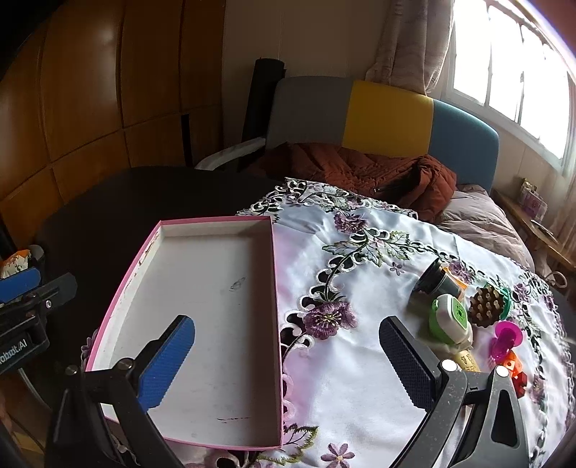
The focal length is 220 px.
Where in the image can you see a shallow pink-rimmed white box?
(270, 288)

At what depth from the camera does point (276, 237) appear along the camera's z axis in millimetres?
342

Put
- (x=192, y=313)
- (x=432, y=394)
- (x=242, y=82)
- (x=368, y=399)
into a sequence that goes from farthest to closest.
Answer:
(x=242, y=82) → (x=192, y=313) → (x=368, y=399) → (x=432, y=394)

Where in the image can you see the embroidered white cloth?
(360, 353)

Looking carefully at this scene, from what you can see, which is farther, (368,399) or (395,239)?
(395,239)

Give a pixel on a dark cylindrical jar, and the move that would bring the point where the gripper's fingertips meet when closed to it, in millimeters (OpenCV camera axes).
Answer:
(434, 279), offset (190, -1, 110)

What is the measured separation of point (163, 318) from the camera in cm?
21.5

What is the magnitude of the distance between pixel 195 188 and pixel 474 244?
68.2 centimetres

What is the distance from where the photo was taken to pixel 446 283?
0.757 ft

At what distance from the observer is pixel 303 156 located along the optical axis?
747 mm

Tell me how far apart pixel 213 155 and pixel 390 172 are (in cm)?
64.6

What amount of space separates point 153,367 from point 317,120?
3.408 ft

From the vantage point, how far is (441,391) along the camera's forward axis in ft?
0.16

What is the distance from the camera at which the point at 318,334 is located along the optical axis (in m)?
0.22

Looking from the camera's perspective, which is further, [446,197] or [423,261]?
[446,197]

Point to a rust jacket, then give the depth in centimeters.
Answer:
(360,169), 70.3 centimeters

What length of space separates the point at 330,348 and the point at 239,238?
0.21 metres

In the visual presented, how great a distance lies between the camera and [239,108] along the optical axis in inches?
48.34

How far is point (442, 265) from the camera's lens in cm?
32.0

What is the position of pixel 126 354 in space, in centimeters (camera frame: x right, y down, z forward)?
(-17.2, 11.0, 17.3)

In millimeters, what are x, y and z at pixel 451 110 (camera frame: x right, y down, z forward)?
(715, -614, 609)

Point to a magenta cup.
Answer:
(506,338)
